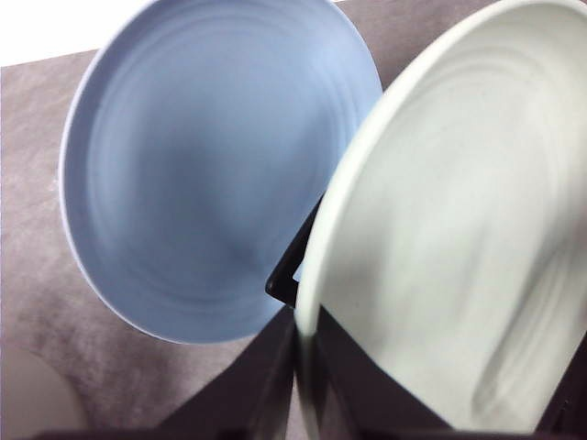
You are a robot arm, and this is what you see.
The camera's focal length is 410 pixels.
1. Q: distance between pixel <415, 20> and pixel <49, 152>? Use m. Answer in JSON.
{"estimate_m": 0.445}
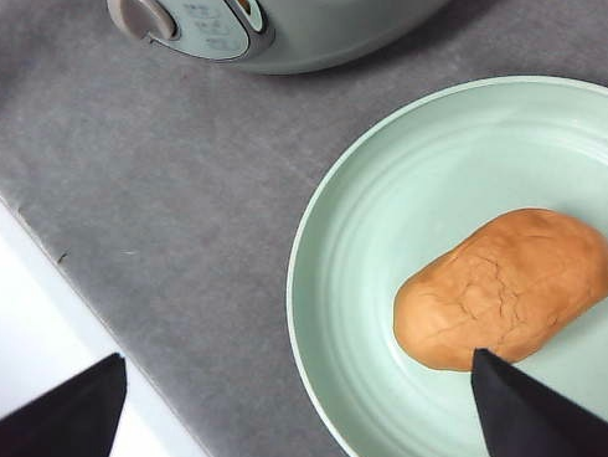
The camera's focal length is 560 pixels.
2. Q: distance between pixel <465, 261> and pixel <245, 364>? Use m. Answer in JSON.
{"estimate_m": 0.137}
